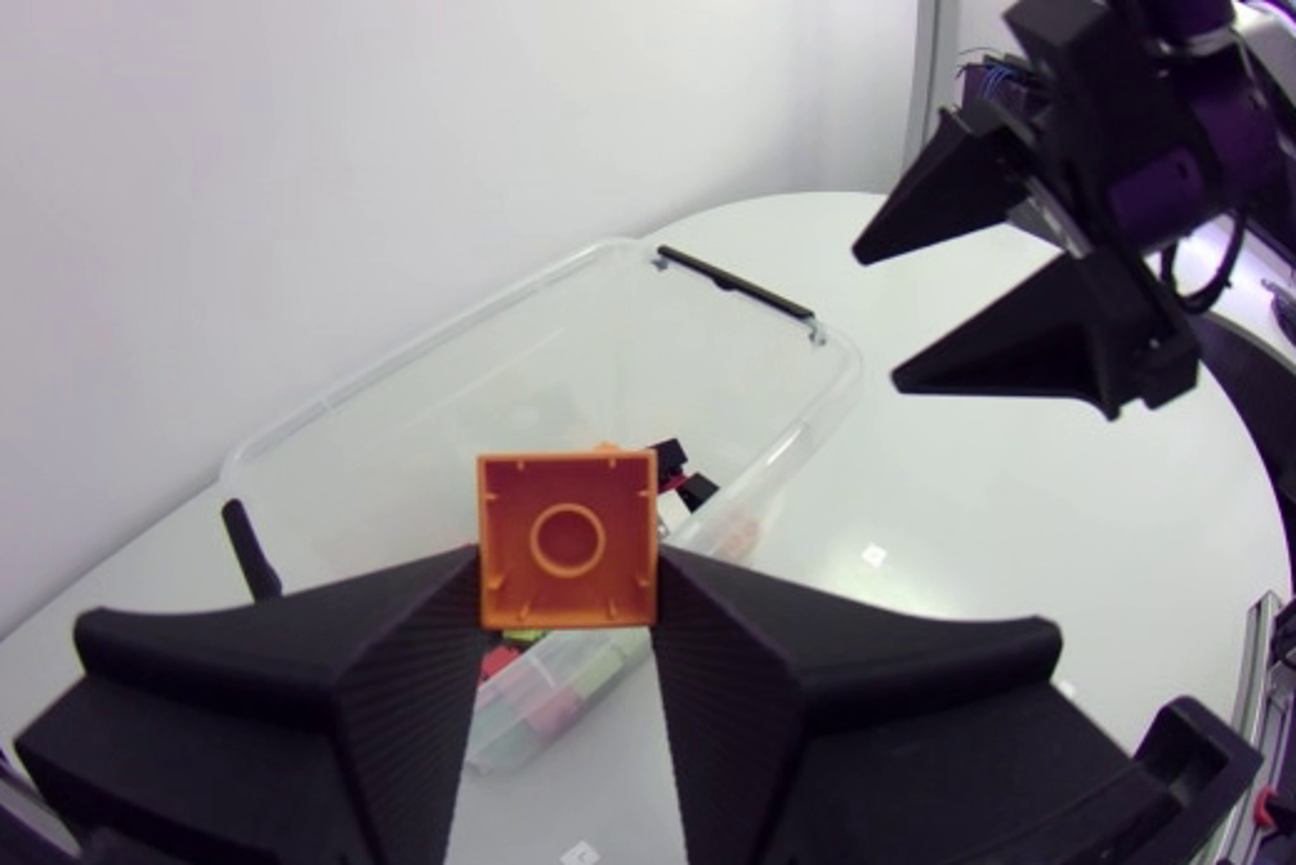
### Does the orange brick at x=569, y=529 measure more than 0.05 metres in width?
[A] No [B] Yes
[A]

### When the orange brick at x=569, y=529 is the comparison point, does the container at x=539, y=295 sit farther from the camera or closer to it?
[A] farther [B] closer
[A]

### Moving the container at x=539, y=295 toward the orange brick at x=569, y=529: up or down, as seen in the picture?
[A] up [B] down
[B]

